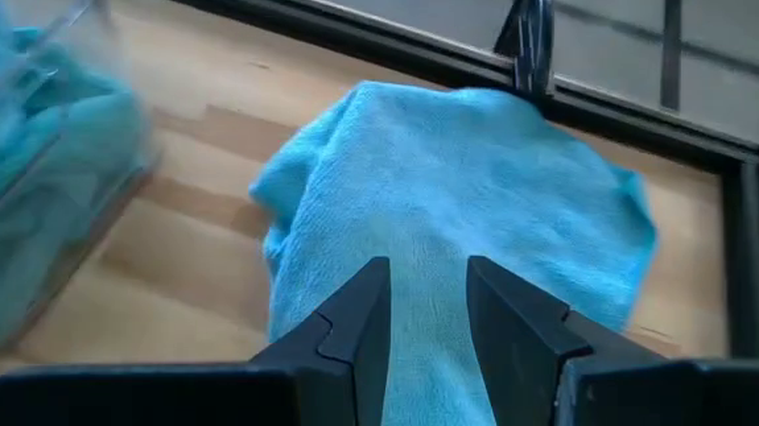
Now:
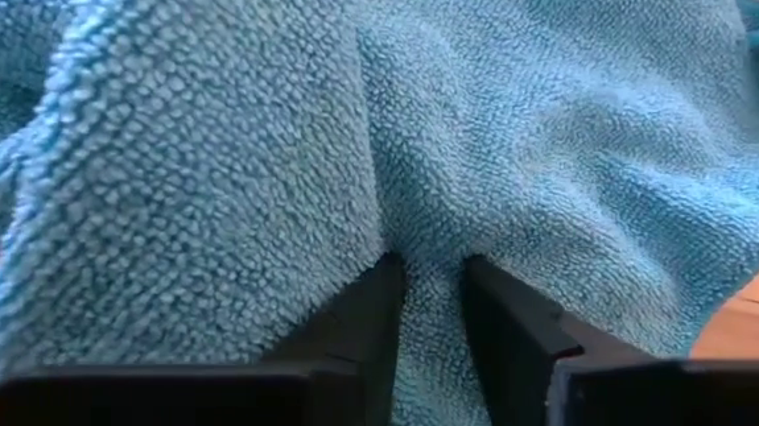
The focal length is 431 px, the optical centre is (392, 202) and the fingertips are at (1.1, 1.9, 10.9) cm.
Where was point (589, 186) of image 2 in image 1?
[531, 274]
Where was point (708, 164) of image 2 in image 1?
[601, 259]
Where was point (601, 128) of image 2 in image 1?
[534, 242]
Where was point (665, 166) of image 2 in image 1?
[574, 262]
